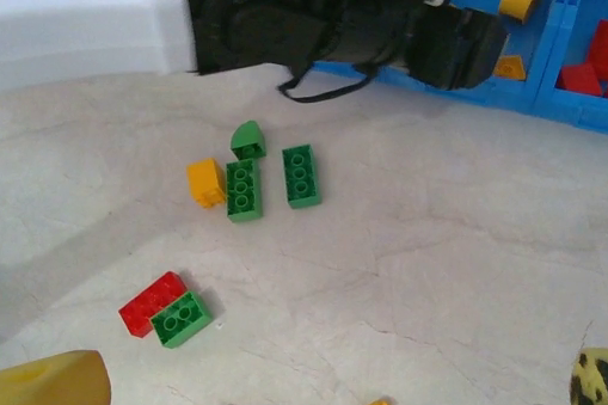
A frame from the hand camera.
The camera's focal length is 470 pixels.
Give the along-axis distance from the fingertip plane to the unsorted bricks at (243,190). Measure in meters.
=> 0.386
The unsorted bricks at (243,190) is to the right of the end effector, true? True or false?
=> False.
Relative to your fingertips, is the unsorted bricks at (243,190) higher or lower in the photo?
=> Higher.
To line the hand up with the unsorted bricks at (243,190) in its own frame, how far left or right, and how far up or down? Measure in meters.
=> 0.098 left / 0.142 down
